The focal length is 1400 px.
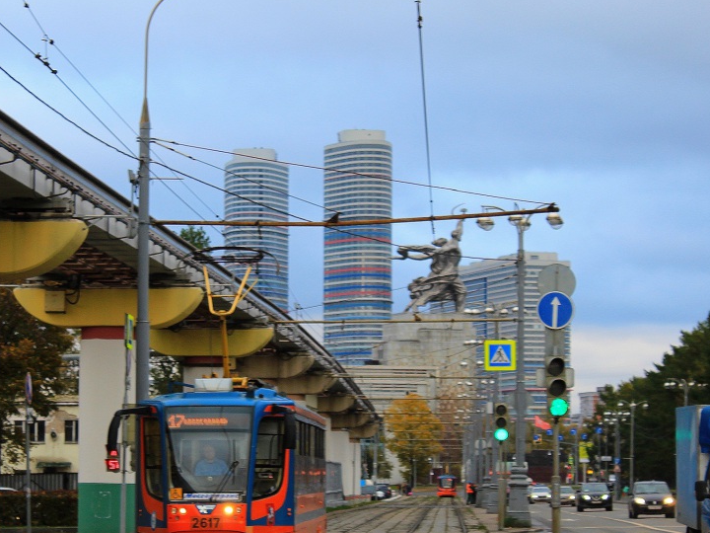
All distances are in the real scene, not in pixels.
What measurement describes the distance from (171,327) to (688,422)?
3113 centimetres

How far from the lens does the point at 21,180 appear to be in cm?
2370

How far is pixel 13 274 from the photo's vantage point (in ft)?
85.3

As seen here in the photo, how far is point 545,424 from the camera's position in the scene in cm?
6047

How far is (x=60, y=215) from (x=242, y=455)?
7.34 metres

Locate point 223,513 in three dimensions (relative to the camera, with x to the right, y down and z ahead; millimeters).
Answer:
(-1958, 3673, 20679)

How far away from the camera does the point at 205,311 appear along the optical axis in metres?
47.3

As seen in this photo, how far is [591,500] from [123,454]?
50.1 meters

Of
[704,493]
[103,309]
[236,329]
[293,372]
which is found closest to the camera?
[704,493]

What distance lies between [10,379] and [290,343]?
12850 millimetres

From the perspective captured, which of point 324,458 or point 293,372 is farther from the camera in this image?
point 293,372

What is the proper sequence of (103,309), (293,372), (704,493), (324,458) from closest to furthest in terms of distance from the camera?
(704,493) → (324,458) → (103,309) → (293,372)

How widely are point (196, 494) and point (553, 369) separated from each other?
6366mm

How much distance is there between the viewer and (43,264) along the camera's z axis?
25815mm

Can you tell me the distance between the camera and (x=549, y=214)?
29.5 meters

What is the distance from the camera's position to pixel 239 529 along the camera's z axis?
67.7ft

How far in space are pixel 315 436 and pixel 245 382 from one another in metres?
2.67

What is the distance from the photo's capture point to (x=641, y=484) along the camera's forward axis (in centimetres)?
5892

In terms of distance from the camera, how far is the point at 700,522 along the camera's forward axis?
20379mm

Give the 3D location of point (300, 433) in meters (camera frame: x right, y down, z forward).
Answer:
(-0.88, 2.69, 22.44)

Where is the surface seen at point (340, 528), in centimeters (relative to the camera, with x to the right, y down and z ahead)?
(-45, 823, 4378)

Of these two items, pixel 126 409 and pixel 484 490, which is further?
pixel 484 490

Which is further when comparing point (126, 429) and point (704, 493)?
point (126, 429)
